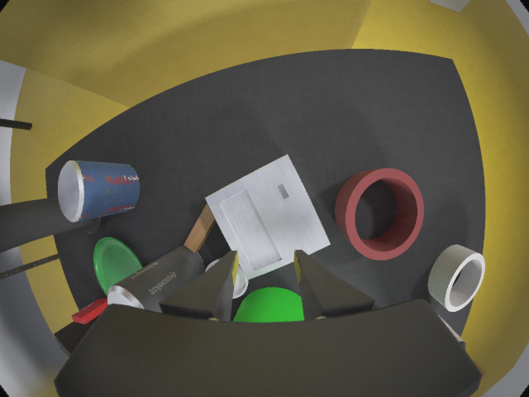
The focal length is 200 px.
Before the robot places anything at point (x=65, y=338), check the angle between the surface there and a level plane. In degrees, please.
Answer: ~89 deg
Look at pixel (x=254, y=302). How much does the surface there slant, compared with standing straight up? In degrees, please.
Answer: ~1 deg
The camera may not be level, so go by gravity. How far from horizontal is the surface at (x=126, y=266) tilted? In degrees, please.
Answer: ~0 deg
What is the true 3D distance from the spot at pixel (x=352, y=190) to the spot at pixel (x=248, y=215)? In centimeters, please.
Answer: ~10 cm
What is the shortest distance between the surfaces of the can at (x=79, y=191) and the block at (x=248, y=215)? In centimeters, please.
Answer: ~13 cm
